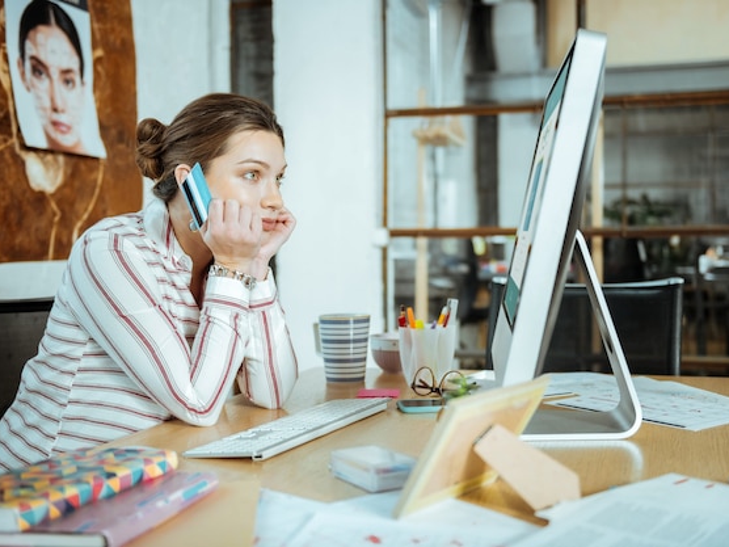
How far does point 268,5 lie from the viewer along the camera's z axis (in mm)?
3179

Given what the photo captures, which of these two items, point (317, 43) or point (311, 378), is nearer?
point (311, 378)

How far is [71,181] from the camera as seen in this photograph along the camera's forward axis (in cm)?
236

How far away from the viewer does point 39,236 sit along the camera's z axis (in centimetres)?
224

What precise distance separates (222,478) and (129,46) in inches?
86.3

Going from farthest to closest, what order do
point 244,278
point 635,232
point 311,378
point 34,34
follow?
point 635,232, point 34,34, point 311,378, point 244,278

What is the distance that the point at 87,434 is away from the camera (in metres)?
1.24

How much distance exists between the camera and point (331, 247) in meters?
3.00

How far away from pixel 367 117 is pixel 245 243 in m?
1.71

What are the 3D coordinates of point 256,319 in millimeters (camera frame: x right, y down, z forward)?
(-193, 82, 1423)

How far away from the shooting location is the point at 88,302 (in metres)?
1.24

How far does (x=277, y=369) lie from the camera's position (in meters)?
1.34

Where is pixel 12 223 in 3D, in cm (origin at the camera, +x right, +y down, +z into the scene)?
(-94, -13, 214)

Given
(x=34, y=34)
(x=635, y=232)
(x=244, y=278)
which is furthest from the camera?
(x=635, y=232)

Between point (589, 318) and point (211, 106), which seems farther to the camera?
point (589, 318)

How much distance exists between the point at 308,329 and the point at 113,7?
1.30 metres

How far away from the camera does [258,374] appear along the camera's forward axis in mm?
1318

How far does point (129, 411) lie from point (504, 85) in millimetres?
2073

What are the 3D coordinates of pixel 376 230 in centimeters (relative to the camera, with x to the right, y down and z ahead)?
(5, -16, 297)

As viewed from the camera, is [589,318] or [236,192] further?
[589,318]

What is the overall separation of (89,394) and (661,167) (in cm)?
212

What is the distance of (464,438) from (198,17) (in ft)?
9.06

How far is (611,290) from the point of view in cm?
174
